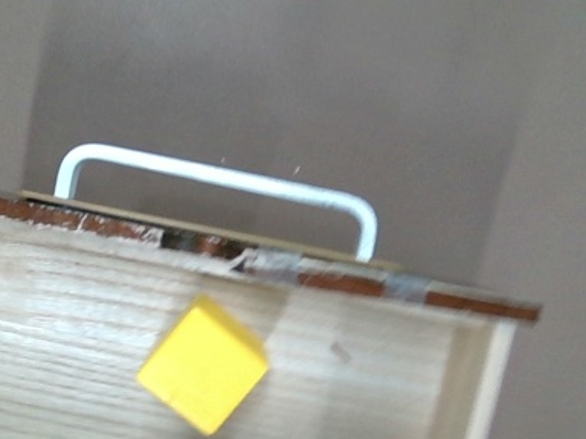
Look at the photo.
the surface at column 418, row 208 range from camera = 457 millimeters
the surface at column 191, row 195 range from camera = 439 millimeters
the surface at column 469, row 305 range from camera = 277 millimeters
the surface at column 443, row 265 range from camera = 463 millimeters
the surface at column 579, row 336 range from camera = 476 millimeters
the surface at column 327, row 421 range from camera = 349 millimeters
